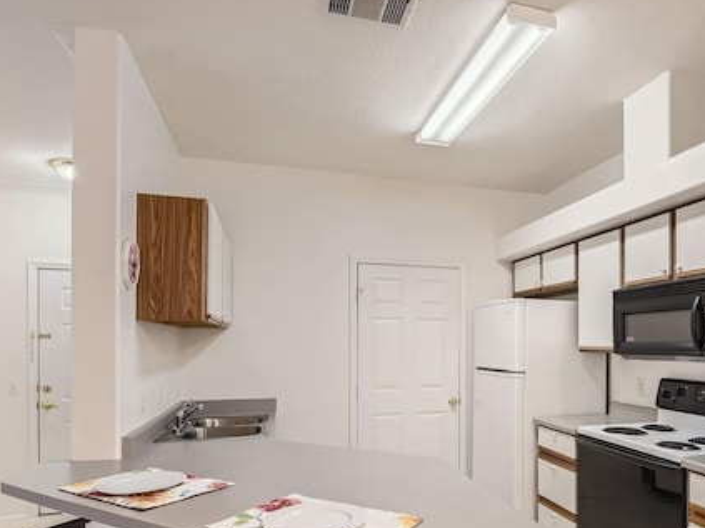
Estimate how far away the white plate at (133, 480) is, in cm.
166.1
